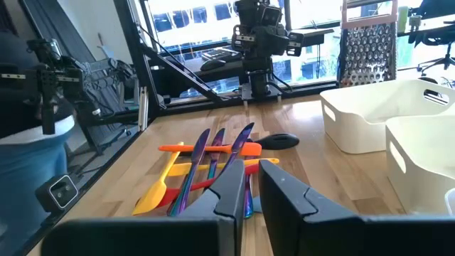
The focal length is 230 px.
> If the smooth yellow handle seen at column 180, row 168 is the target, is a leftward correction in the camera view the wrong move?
No
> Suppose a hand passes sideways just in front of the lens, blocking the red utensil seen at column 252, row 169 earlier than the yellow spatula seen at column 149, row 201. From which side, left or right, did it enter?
Right
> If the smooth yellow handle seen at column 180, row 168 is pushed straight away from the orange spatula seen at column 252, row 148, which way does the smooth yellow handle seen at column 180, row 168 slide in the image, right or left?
Left
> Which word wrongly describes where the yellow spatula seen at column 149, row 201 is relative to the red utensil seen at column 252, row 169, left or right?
Right
